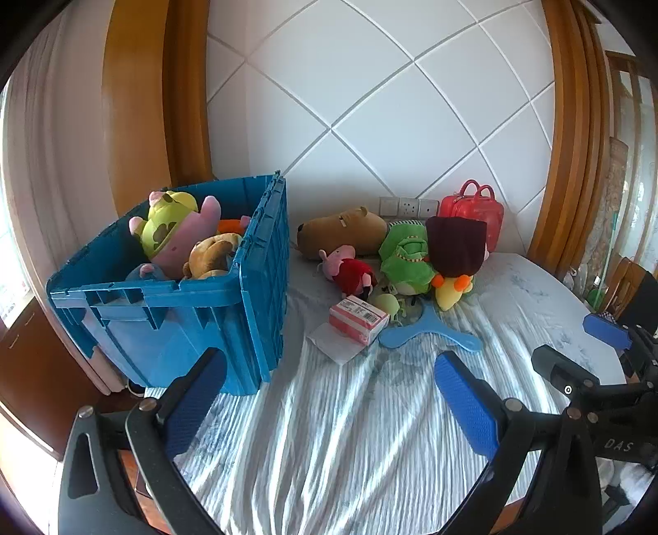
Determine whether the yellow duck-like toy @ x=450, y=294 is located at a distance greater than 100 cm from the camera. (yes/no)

No.

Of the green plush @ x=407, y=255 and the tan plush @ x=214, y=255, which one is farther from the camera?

green plush

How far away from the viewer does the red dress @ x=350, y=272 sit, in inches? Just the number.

26.1

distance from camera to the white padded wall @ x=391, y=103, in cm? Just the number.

71.8

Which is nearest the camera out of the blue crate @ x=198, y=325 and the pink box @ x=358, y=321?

blue crate

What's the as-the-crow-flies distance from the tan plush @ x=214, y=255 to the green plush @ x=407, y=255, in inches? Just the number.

19.1

